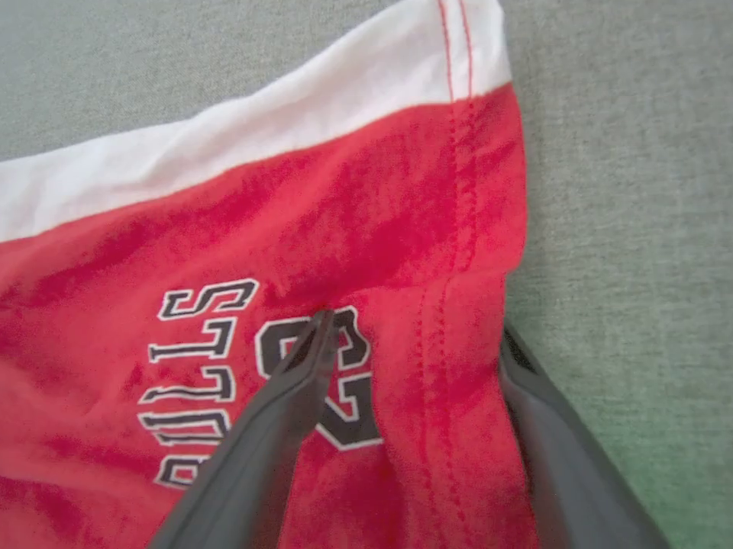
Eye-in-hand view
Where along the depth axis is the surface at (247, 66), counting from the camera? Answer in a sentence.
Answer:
Relative to the camera, the surface at (247, 66) sits at a depth of 6 in.
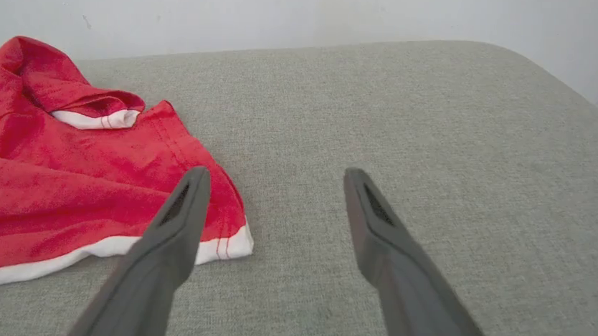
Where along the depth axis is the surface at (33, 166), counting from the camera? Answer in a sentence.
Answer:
Relative to the camera, the surface at (33, 166) sits at a depth of 8 in.
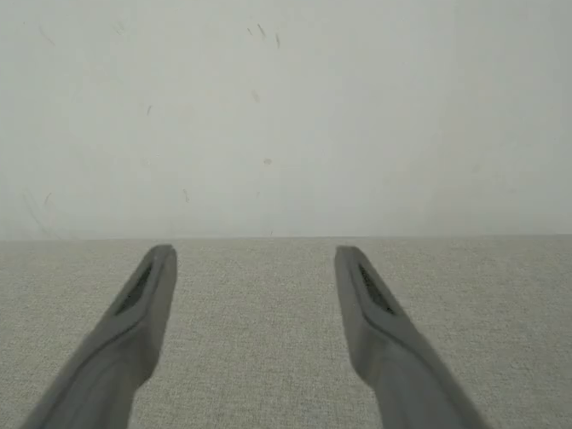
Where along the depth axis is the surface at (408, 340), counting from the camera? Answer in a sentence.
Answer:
Relative to the camera, the surface at (408, 340) sits at a depth of 3 in.
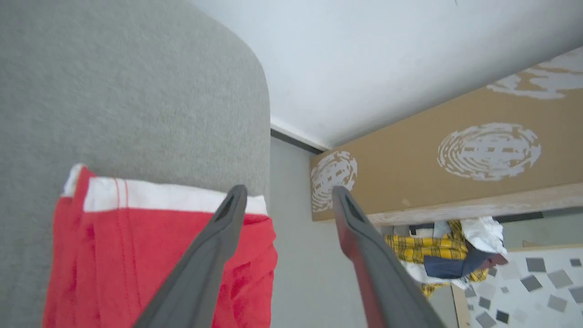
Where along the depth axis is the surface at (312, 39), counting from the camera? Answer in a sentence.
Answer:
Relative to the camera, the surface at (312, 39) sits at a depth of 16 in.
